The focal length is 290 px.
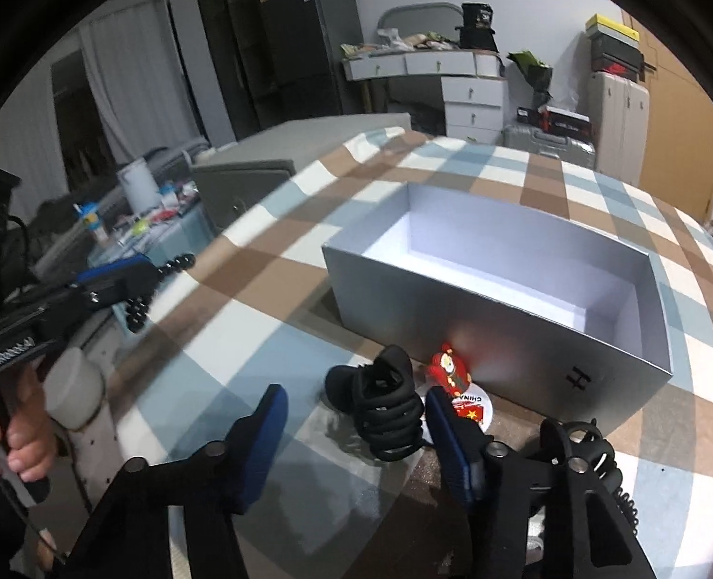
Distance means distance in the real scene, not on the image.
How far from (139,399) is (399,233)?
24.2cm

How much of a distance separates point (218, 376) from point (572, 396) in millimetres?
209

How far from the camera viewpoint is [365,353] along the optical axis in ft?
0.58

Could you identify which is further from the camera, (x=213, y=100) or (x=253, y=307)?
(x=213, y=100)

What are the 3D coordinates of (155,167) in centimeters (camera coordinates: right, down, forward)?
(-109.1, -69.7, 122.6)

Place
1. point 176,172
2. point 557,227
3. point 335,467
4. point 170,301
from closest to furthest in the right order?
point 335,467 → point 557,227 → point 170,301 → point 176,172

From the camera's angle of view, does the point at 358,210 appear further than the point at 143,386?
Yes

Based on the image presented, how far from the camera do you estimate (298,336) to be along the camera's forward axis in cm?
19.4

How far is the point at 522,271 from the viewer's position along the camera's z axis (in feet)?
0.61

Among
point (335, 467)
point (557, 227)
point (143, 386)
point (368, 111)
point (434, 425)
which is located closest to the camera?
point (434, 425)

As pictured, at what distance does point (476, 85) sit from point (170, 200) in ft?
5.06

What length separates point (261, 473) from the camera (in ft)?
0.23

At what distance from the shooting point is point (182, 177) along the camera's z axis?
4.260 feet

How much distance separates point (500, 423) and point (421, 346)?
6.1 cm

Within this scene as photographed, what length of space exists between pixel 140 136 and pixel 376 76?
95.86 inches

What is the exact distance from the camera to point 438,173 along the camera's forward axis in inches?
14.97

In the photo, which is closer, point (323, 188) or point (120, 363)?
point (120, 363)

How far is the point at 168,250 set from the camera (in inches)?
26.13

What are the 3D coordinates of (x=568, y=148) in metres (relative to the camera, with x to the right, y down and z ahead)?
(0.949, -0.669, 0.952)

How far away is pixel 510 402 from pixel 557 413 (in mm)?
28

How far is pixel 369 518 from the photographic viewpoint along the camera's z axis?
4.04 inches

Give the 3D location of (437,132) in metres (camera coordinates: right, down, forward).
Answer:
(0.513, -1.024, 1.647)

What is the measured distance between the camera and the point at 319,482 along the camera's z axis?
4.70 inches
